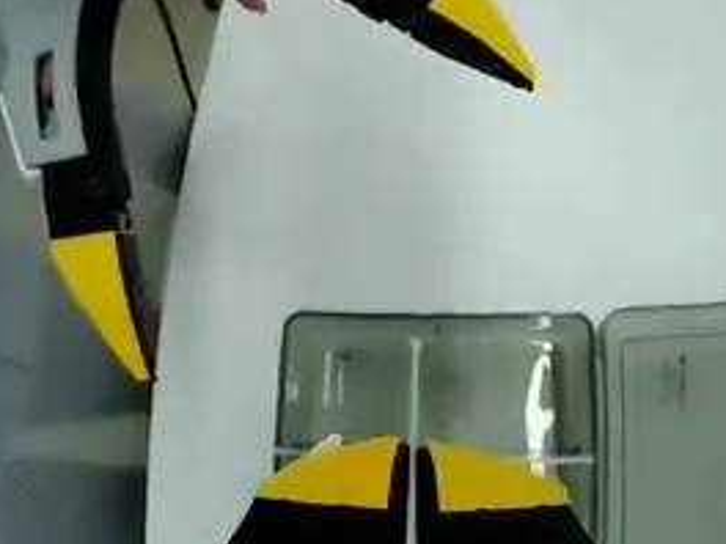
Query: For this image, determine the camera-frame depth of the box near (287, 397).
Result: ~8.5 in
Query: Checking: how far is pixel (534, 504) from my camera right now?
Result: ~3.3 in
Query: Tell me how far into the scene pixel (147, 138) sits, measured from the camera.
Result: ~11.9 in
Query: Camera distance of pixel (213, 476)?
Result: ~10.0 in
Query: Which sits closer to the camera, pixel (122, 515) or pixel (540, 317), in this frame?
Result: pixel (540, 317)
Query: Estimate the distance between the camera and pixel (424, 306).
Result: ~10.1 in
